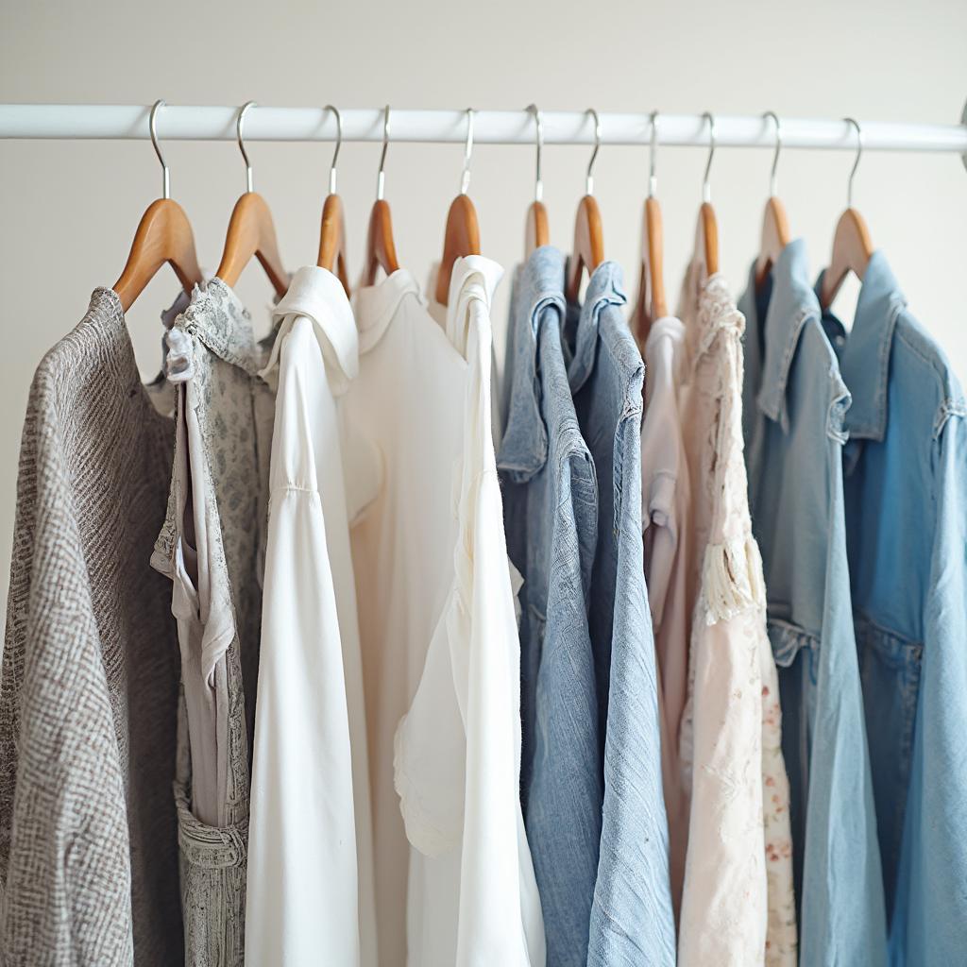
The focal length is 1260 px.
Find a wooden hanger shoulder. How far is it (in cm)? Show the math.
Pixel: (159, 250)
Opposite edges: (125, 312), (183, 209)
Apparent span = sqrt((183 - 125)^2 + (312 - 209)^2) = 118 px
Physical span: about 8.8 cm
Depth = focal length * physical span / apparent span = 1260 * 8.8 / 118 = 94.0 cm
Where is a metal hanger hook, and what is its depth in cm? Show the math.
Pixel: (158, 148)
Opposite edges: (154, 103), (166, 197)
Apparent span = sqrt((166 - 154)^2 + (197 - 103)^2) = 95 px
Physical span: about 7.4 cm
Depth = focal length * physical span / apparent span = 1260 * 7.4 / 95 = 98.1 cm
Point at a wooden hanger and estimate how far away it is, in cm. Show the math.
Pixel: (651, 254)
Opposite edges: (643, 347), (656, 111)
Apparent span = sqrt((656 - 643)^2 + (347 - 111)^2) = 236 px
Physical span: about 19.0 cm
Depth = focal length * physical span / apparent span = 1260 * 19.0 / 236 = 101.4 cm
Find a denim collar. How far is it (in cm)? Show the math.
Pixel: (524, 360)
Opposite edges: (517, 482), (541, 245)
Apparent span = sqrt((541 - 517)^2 + (482 - 245)^2) = 238 px
Physical span: about 17.9 cm
Depth = focal length * physical span / apparent span = 1260 * 17.9 / 238 = 94.8 cm
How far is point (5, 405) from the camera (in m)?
1.340
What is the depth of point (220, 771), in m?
0.872
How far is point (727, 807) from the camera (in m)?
0.883
